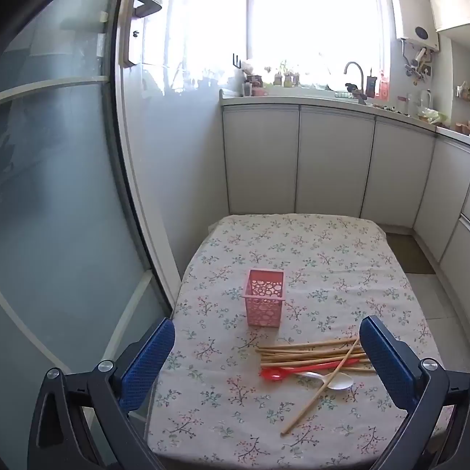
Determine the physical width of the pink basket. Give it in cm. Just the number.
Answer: 7.3
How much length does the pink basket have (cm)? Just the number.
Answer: 11.9
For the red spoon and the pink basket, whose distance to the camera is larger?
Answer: pink basket
